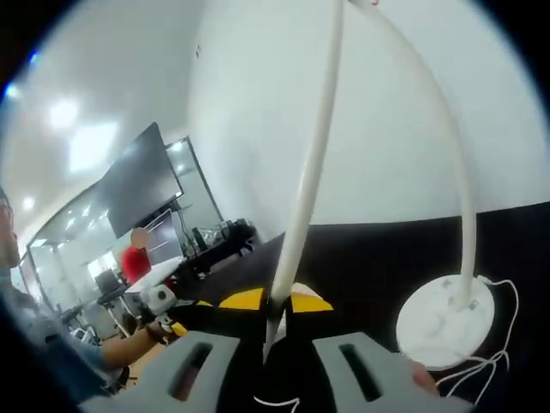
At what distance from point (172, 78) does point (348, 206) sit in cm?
209.4

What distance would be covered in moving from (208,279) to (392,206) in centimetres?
74.7

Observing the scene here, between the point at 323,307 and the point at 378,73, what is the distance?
1.640ft

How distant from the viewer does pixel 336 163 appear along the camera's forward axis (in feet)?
1.88

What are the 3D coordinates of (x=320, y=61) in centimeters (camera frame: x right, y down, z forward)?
(13.6, -44.7, 40.9)

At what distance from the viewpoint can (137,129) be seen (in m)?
1.73

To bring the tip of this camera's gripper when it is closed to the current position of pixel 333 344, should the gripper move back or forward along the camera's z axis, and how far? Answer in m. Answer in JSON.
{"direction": "back", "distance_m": 0.072}

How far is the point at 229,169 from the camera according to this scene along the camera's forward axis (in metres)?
1.52

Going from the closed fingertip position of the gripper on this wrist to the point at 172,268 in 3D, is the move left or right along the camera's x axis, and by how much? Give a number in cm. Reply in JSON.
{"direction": "left", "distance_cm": 45.7}

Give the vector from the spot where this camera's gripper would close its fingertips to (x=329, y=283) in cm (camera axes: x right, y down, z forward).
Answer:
(10.1, 10.2, 22.3)

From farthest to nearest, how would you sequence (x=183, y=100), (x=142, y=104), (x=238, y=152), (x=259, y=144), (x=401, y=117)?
(x=183, y=100) > (x=142, y=104) > (x=238, y=152) > (x=259, y=144) > (x=401, y=117)

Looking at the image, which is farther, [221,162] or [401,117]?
[221,162]

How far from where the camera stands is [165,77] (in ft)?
4.15

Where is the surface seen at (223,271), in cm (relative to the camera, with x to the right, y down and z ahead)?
(-22.4, 26.9, 73.0)

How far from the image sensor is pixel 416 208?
0.39 metres

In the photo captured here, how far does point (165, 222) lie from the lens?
30.08 inches

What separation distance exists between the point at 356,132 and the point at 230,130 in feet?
3.11

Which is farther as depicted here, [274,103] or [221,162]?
[221,162]

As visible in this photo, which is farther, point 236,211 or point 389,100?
point 236,211

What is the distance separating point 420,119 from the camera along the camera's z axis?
283mm

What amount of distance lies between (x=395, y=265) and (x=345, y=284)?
109 mm

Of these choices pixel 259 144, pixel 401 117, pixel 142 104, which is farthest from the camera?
pixel 142 104

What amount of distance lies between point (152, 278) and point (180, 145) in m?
2.65

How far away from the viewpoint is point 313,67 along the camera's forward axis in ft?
1.46

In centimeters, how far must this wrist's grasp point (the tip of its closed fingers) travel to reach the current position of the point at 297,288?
23.4

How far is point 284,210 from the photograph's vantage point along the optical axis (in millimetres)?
1014

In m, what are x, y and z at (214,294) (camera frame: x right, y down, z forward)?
(-0.203, 0.282, 0.530)
